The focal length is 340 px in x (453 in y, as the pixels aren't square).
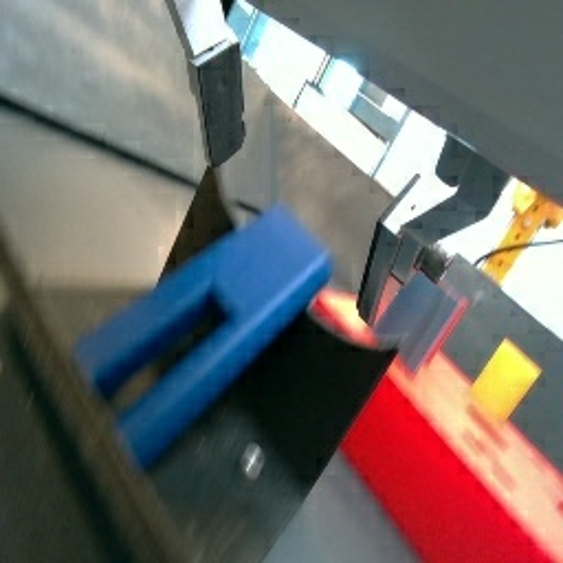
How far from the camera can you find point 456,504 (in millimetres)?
181

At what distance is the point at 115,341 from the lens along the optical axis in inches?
4.53

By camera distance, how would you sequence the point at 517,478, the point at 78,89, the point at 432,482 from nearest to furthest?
the point at 432,482 → the point at 517,478 → the point at 78,89

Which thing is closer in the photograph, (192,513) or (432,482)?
(192,513)

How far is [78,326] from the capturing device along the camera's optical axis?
139 mm

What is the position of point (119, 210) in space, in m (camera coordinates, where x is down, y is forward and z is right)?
(-0.040, 0.257, -0.117)

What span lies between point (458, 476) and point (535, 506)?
61 millimetres

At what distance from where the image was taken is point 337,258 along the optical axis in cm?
58.8

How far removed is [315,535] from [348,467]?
6.1 cm

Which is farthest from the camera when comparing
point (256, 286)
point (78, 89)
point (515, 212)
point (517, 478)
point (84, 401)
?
point (515, 212)

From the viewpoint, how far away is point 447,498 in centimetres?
18.4

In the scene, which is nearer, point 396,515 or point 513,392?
point 396,515

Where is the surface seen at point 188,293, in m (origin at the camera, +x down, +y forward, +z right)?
(0.003, 0.131, -0.033)

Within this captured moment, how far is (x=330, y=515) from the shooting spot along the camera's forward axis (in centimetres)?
16.9

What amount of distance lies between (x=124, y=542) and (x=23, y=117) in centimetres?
26.5

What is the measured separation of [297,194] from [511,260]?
1.176 feet

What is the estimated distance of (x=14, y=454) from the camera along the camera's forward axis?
10.0 cm

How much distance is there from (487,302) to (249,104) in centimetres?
44.4

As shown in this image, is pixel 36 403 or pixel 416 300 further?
pixel 416 300

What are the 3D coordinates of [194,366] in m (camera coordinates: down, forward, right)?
(0.022, 0.117, -0.027)

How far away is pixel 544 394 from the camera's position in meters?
0.463

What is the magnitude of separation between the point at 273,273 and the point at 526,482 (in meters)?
0.216

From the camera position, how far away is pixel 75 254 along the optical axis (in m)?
0.185
